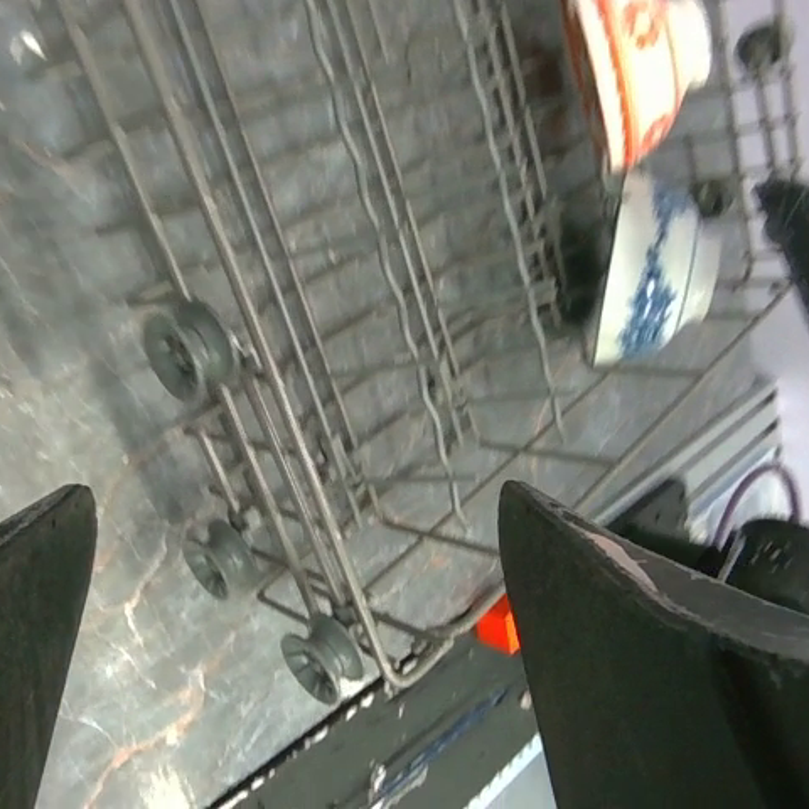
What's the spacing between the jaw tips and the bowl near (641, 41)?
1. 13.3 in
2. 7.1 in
1
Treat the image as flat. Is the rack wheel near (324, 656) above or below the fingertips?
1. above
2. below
2
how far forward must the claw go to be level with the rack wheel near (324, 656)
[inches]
0.5 in.
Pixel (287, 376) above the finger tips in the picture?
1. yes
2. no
1
